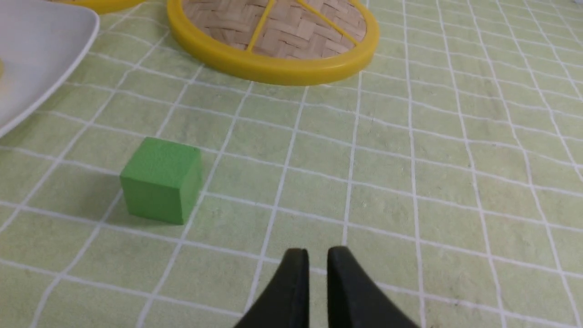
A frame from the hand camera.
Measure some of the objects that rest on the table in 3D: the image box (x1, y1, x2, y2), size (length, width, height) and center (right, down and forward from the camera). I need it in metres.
- green cube: [120, 137, 202, 224], [0.037, 0.035, 0.034], [-0.076, 0.012, 0.253] m

